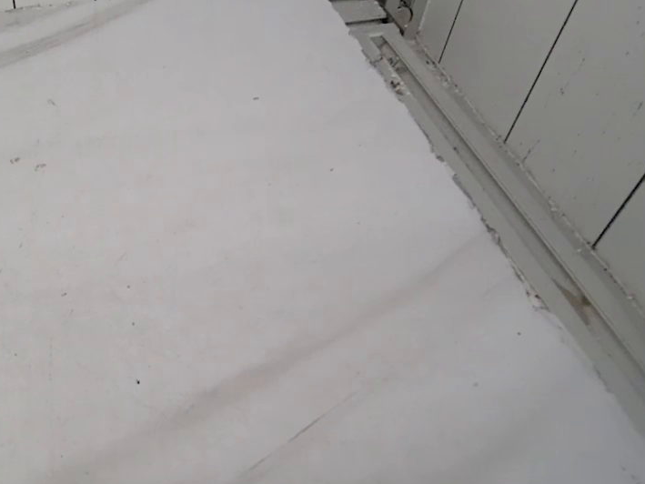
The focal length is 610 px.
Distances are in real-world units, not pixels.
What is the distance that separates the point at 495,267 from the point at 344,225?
0.186 ft

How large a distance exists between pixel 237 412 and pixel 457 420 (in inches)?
2.68

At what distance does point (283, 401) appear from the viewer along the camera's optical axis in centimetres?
19.6

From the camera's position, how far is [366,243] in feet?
0.842

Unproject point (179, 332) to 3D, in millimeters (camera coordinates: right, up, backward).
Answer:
(-49, -29, -207)

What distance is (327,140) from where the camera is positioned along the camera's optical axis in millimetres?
303

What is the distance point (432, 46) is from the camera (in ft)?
1.412

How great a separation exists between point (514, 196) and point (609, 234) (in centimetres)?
4.2

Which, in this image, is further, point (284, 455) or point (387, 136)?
point (387, 136)

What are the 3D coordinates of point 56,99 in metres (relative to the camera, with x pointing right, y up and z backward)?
(-0.132, 0.068, -0.298)

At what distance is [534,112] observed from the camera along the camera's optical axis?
374 millimetres

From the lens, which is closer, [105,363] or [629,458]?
[105,363]

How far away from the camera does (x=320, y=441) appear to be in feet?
0.621

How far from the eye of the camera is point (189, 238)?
0.241m

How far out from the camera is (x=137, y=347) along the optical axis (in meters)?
0.199

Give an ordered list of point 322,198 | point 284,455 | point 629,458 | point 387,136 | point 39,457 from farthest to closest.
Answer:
point 387,136 > point 322,198 > point 629,458 > point 284,455 > point 39,457

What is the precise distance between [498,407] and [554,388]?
22mm

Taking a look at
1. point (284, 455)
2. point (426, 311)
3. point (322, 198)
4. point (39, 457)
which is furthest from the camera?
point (322, 198)

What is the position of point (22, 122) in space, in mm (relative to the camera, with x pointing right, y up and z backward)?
(-142, 55, -279)

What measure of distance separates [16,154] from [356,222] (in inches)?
5.95

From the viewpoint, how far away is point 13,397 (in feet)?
0.572

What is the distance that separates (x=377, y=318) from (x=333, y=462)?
0.191 feet

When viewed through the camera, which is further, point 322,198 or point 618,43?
point 618,43
